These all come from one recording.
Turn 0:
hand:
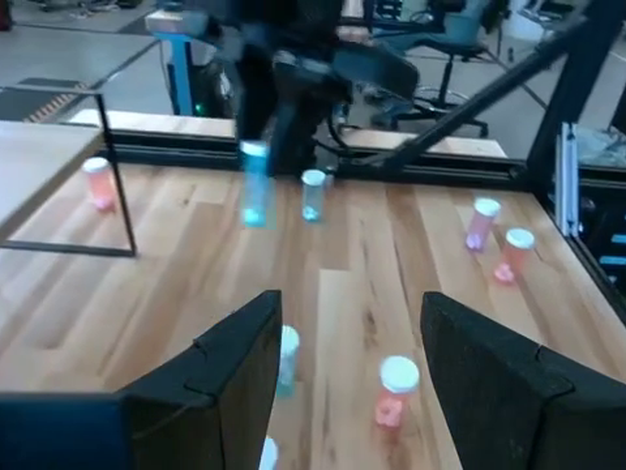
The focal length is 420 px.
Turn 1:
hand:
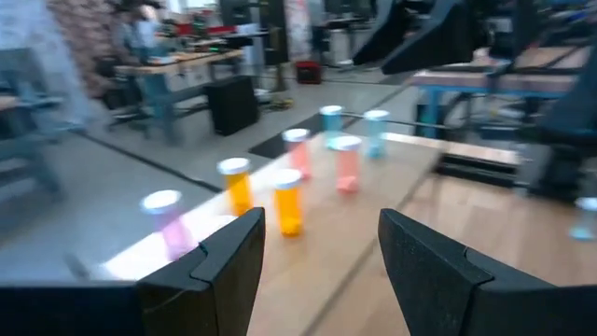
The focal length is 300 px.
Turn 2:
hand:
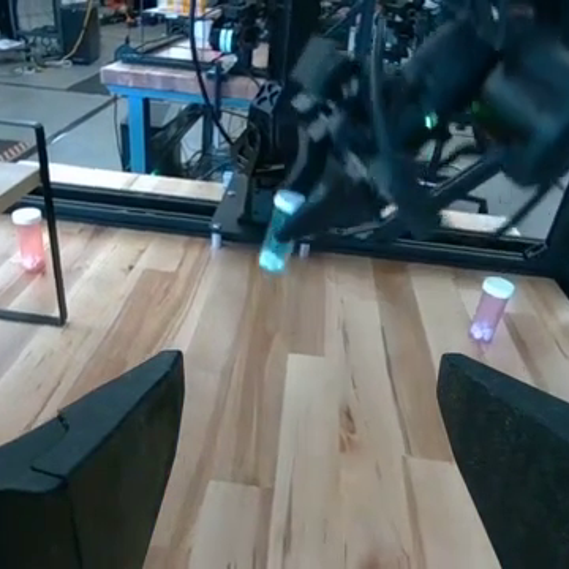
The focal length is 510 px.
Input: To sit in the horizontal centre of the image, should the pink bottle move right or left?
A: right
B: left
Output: B
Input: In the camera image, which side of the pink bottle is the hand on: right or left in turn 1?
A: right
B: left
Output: B
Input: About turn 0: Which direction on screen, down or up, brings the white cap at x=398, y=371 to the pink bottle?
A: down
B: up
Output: B
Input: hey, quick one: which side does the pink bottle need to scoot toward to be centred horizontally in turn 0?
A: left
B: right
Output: A
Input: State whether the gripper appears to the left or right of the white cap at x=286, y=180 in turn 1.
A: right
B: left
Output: A
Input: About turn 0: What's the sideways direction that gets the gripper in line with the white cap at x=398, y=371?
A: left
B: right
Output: B
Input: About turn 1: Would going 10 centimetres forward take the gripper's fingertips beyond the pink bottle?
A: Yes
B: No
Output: B
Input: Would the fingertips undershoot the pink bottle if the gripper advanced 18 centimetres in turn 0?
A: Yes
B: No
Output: A
